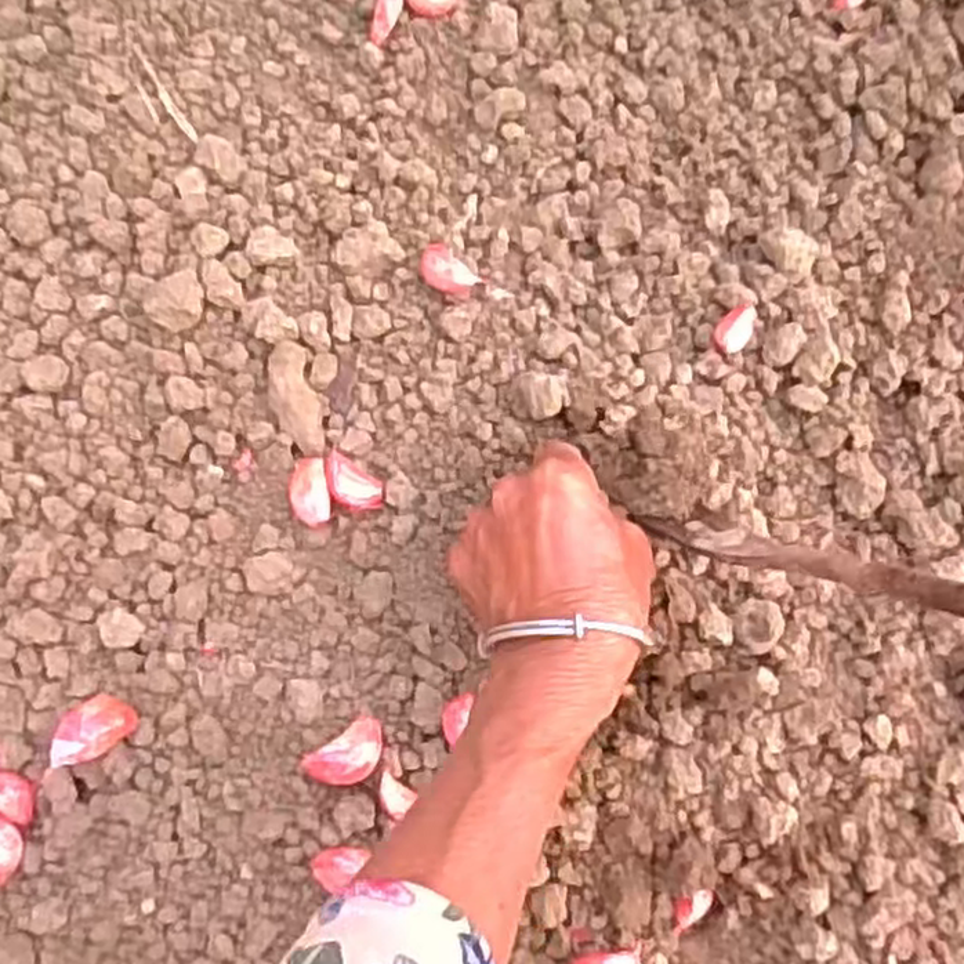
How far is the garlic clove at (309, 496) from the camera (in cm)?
46.9
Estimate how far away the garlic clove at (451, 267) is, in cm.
48.5
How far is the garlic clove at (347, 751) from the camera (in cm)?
44.6
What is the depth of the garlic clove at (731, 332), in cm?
47.6
